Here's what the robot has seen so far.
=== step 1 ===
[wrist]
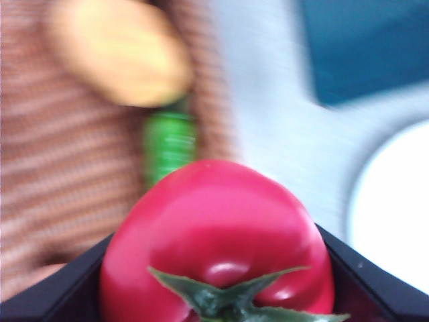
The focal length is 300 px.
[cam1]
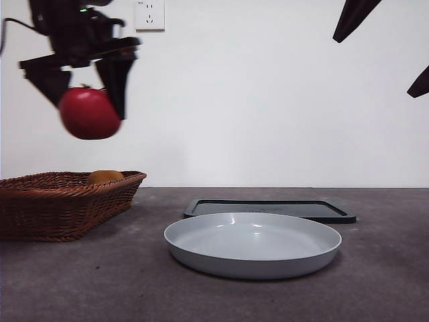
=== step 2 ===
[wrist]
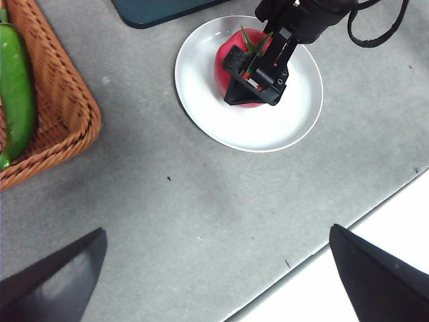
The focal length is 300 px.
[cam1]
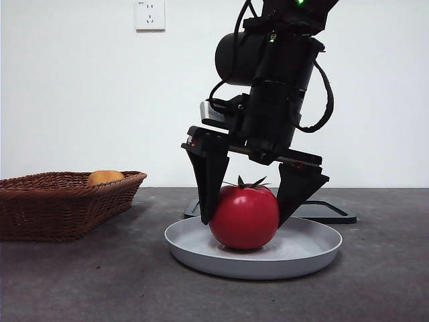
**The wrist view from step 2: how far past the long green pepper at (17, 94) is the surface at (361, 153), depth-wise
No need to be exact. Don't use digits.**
Ninety-nine millimetres.

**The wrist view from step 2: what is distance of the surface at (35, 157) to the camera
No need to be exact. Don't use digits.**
Two hundred fifty-five millimetres.

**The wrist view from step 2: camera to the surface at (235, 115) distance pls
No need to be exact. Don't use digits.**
Three hundred seventy millimetres.

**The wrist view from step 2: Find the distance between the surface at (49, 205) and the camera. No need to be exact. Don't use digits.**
Three hundred three millimetres.

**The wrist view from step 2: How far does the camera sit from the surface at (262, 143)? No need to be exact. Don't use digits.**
Three hundred sixty-five millimetres.

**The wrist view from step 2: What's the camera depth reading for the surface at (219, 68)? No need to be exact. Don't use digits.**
Three hundred forty-six millimetres.

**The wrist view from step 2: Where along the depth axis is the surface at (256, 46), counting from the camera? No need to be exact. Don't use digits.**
Three hundred twenty-two millimetres.

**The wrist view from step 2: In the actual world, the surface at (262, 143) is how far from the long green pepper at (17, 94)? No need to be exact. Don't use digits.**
Two hundred sixty millimetres.

